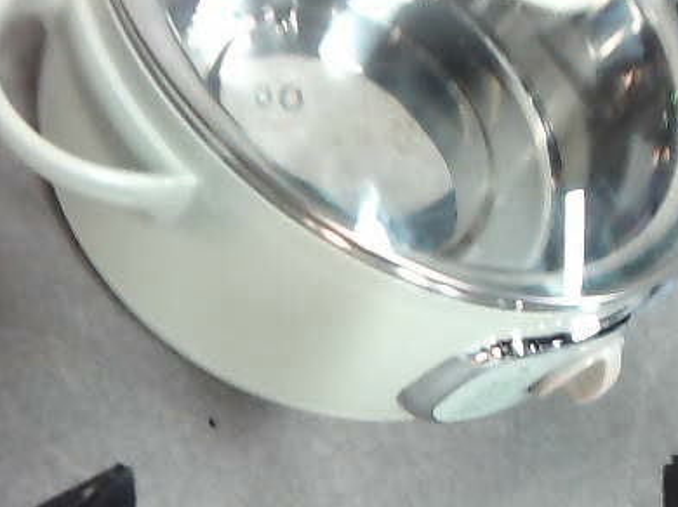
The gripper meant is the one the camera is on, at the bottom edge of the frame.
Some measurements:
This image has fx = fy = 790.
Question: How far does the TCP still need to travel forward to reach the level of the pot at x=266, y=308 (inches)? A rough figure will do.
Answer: 5 inches

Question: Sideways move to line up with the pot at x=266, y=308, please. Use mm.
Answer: Left: 42 millimetres

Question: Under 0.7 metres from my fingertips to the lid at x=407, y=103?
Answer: Yep

